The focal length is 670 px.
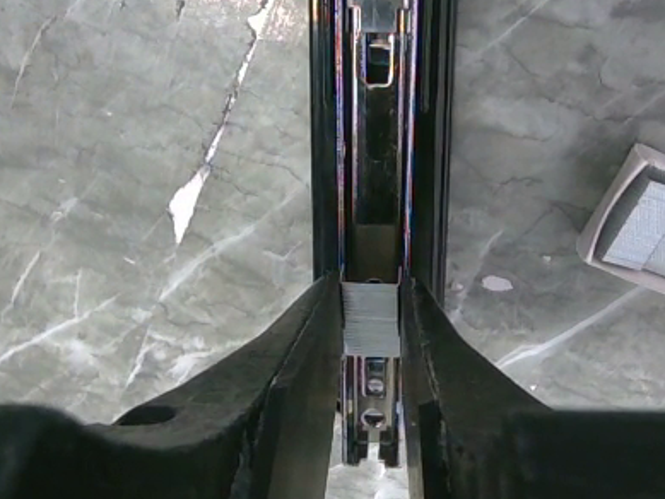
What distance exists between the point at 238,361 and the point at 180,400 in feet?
0.051

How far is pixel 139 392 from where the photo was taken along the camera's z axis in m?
0.225

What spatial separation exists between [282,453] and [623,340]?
0.142 metres

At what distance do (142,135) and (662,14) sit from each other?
0.130 metres

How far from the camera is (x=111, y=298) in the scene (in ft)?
0.681

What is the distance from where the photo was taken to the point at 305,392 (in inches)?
3.58

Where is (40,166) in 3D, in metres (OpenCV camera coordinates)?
(-0.079, -0.023, 0.188)

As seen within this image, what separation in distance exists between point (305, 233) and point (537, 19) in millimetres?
81

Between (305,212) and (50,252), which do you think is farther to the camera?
(50,252)

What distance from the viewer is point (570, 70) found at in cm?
15.1

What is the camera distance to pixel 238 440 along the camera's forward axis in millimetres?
66

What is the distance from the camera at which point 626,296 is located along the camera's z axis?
0.178 metres

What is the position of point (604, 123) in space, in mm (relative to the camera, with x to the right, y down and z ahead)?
(66, -30, 156)

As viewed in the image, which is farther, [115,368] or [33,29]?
[115,368]

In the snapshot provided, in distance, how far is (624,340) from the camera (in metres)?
0.185

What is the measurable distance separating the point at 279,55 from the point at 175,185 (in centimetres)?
4.7

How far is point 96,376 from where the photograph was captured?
0.225 m

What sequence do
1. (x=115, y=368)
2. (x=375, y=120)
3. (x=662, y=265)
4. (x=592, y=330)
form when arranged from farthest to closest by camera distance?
(x=115, y=368)
(x=592, y=330)
(x=662, y=265)
(x=375, y=120)

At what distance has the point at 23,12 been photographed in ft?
0.548

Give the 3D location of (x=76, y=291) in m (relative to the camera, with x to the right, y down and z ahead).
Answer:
(-0.076, 0.012, 0.208)

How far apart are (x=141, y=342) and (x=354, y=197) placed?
97mm

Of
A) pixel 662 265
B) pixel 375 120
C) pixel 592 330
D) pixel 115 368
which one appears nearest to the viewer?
pixel 375 120

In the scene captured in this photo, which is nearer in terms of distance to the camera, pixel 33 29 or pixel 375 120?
pixel 375 120
